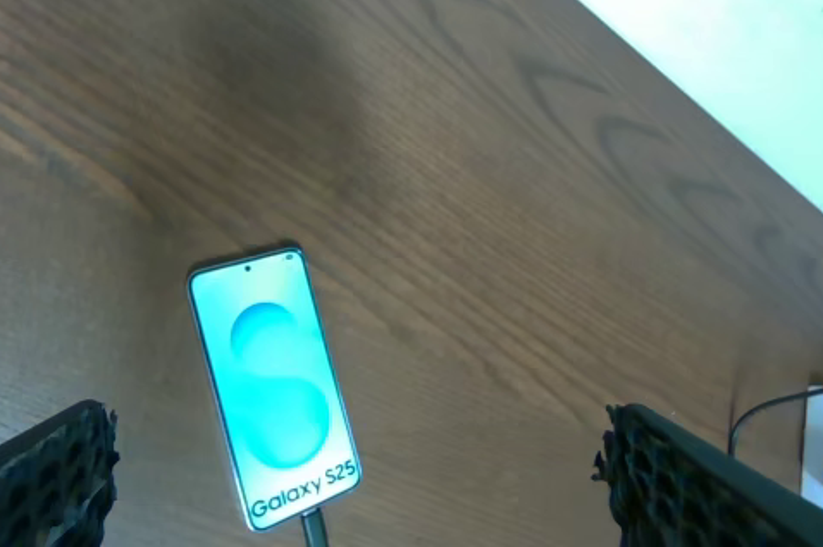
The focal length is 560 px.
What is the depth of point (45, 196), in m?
0.284
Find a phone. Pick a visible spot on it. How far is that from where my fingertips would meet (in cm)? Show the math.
Where the fingertips would meet: at (352, 436), depth ~ 9.5 cm
Phone: at (259, 325), depth ~ 31.5 cm
Forward = object depth - fingertip depth = 31.5 - 9.5 = 22.0 cm
Right of the fingertips ~ -5.5 cm
Down from the fingertips ~ 1.5 cm
Straight-line distance = sqrt(forward**2 + right**2 + down**2) = sqrt(22.0**2 + (-5.5)**2 + 1.5**2) = 22.7 cm
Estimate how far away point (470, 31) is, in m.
0.436
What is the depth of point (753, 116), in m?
0.559
